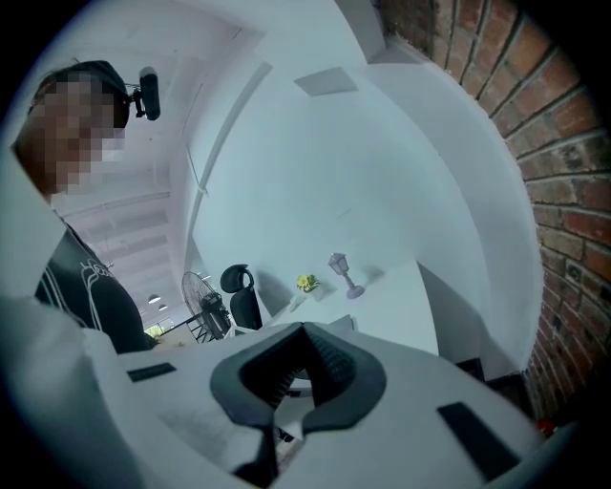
Operator: In terms of distance to the camera, which is greater: the spot at <278, 153> or the spot at <428, 186>?
Robot: the spot at <278, 153>
Operator: Which of the spot at <237, 309> and the spot at <203, 244> is at the front, depth-wise?
Robot: the spot at <237, 309>
Operator: I need to know if the spot at <180, 211> is closer than 80 centimetres to the camera.
Robot: no
Operator: What depth would a depth sensor at the camera report for the spot at <211, 274>? Give it in cm. Roughly is fine. Don't use digits.
Robot: one hundred seventy-one centimetres
Operator: What's the distance to the spot at <312, 161> from the camera position? Give it in cm. Roughly is fine. Don't use digits.
Robot: sixty centimetres
